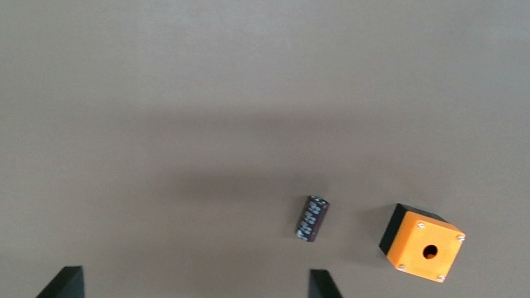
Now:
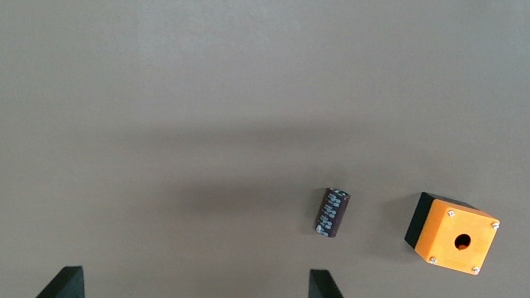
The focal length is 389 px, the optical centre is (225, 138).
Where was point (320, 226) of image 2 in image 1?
[300, 231]
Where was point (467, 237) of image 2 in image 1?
[434, 248]
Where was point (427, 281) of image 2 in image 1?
[397, 286]
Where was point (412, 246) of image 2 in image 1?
[385, 253]
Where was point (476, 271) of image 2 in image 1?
[441, 279]
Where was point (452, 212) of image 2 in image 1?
[422, 224]
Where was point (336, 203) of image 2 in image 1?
[316, 210]
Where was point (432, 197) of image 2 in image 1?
[405, 209]
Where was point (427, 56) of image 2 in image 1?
[408, 78]
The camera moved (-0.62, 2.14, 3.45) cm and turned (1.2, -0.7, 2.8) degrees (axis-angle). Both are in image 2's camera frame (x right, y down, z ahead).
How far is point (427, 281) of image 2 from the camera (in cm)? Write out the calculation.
Same point in image 1: (397, 286)
Lens distortion: small
Without the rotation = (397, 286) rotated by (-1.2, 0.7, -2.8) degrees = (411, 287)
Parallax in x = 411 − 427 = -16 px
Pixels from centre = 411 − 225 = 186 px
Depth = (focal length × move right − pixels from centre × move ahead) / parallax = (389 × (-0.62) − 186 × 3.45) / (-16) = (-241.18 − 641.7) / (-16) = -882.88 / (-16) = 55.2 cm
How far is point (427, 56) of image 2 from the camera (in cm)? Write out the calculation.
Same point in image 1: (408, 78)
Lens distortion: small
Without the rotation = (408, 78) rotated by (-1.2, 0.7, -2.8) degrees = (410, 77)
Parallax in y = 77 − 56 = 21 px
Pixels from centre = 77 − 138 = -61 px
Depth = (focal length × move down − pixels from centre × move ahead) / parallax = (389 × 2.14 − (-61) × 3.45) / 21 = (832.46 − (-210.45)) / 21 = 1042.91 / 21 = 49.7 cm
